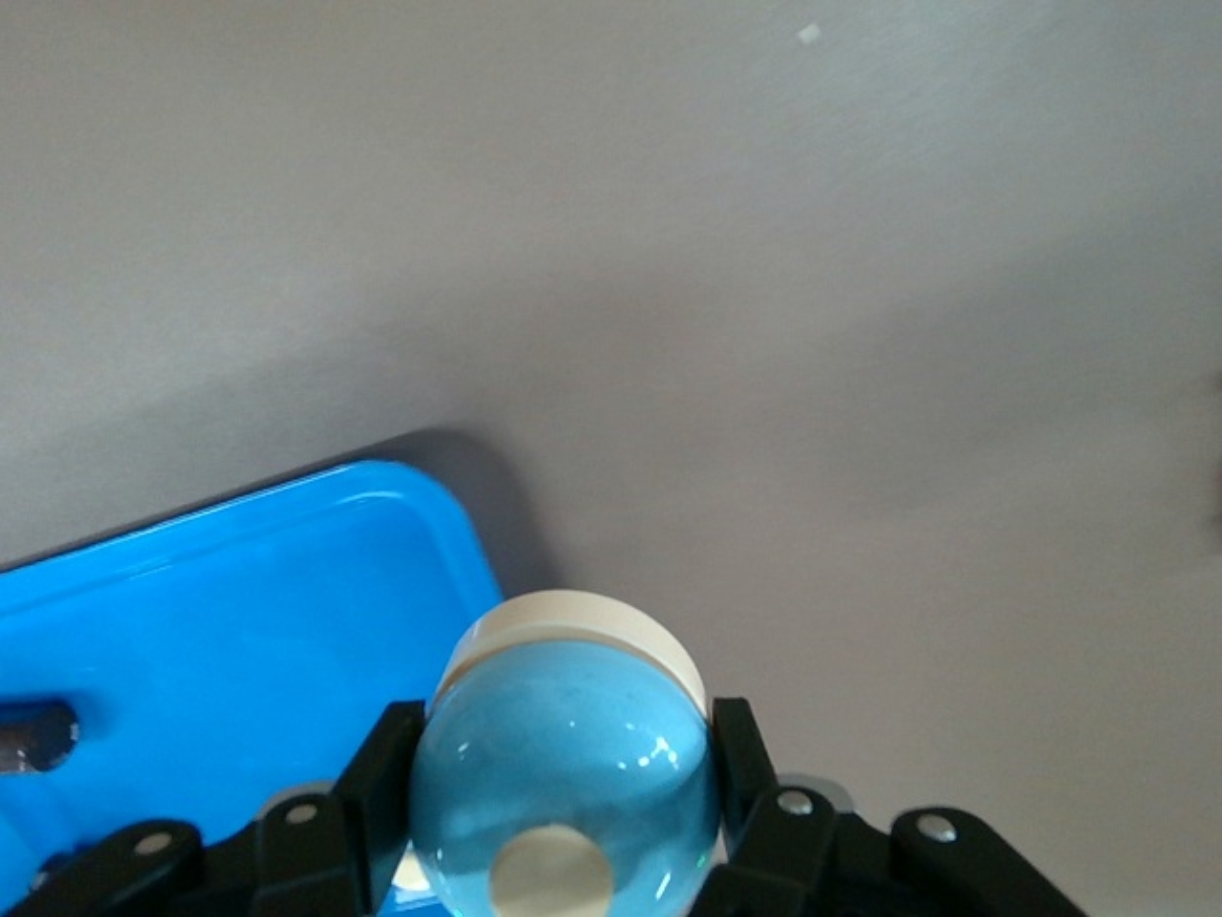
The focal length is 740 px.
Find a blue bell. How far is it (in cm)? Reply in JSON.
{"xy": [564, 767], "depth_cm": 12.2}
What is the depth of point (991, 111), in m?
0.255
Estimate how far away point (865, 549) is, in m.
0.309
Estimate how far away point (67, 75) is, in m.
0.268
